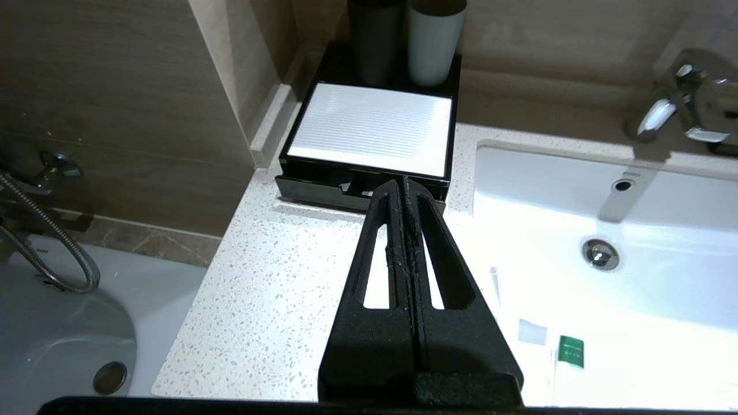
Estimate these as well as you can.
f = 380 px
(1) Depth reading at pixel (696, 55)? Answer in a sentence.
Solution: From where the picture was taken, pixel (696, 55) is about 469 mm away.
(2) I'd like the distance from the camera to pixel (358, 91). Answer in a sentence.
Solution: Seen from the camera, pixel (358, 91) lies at a depth of 537 mm.
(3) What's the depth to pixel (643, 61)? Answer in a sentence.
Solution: Measured from the camera, pixel (643, 61) is 540 mm away.
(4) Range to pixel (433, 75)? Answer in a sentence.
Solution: In camera coordinates, pixel (433, 75) has a depth of 532 mm.
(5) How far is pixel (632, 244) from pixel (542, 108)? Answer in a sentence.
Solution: Pixel (632, 244) and pixel (542, 108) are 273 mm apart.
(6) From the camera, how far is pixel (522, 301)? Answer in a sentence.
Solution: Looking through the camera, pixel (522, 301) is about 568 mm away.
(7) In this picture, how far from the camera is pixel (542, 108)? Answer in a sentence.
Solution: The range from the camera to pixel (542, 108) is 599 mm.
